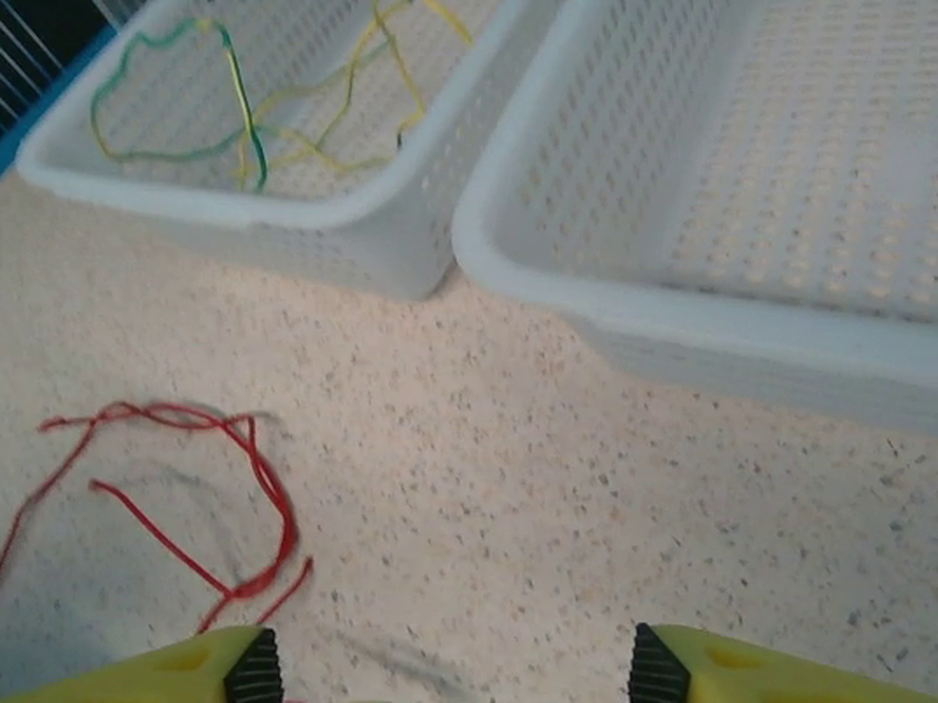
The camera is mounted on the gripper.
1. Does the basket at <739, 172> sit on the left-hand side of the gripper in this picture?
nope
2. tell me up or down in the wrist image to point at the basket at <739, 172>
up
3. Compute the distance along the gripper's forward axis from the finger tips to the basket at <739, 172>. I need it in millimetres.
278
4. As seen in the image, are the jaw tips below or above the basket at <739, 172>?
below
